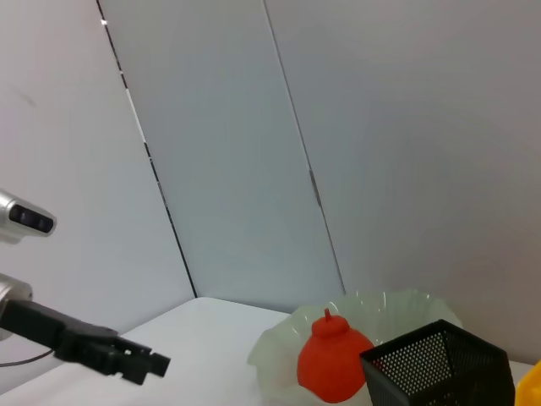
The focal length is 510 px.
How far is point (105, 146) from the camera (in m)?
0.915
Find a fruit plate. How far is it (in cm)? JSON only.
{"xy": [384, 316], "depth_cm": 60.0}
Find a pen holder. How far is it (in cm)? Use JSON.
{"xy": [436, 365], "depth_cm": 37.8}
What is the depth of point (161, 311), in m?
0.963
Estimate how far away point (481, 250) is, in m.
0.507
